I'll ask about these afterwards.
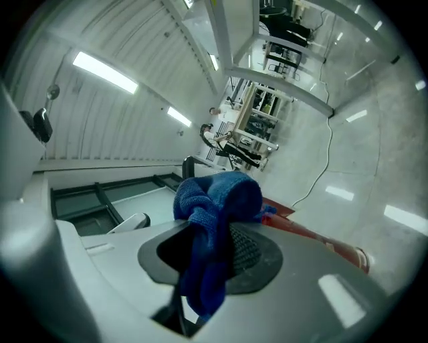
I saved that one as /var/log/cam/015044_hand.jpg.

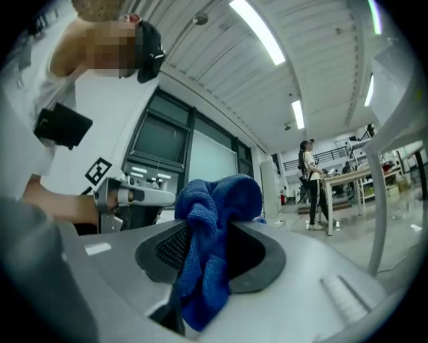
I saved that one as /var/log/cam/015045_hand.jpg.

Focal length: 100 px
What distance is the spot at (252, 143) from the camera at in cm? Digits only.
352
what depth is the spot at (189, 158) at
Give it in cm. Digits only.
168
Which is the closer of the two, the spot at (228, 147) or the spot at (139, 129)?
spot at (139, 129)
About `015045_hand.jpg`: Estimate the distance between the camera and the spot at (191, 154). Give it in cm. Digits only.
192
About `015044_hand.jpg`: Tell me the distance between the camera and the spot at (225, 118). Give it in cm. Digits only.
245
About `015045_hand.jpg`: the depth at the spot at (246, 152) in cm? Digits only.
363
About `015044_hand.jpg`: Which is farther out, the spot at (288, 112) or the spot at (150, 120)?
spot at (150, 120)
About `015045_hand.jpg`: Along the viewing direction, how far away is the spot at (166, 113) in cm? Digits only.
175
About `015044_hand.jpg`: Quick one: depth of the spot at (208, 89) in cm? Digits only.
356
